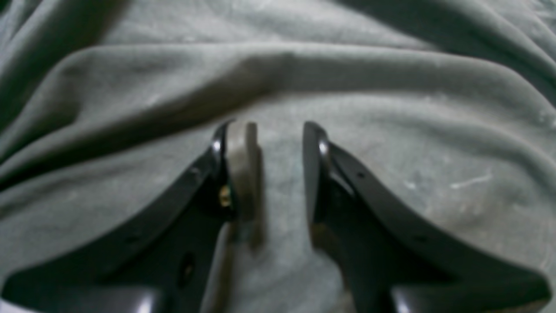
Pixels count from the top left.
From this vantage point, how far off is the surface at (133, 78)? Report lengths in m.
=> 0.138
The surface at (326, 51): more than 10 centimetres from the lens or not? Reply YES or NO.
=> YES.
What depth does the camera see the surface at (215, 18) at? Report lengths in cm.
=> 14.8
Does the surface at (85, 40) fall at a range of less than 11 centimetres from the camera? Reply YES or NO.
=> NO.
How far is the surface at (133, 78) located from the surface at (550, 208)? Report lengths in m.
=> 0.245
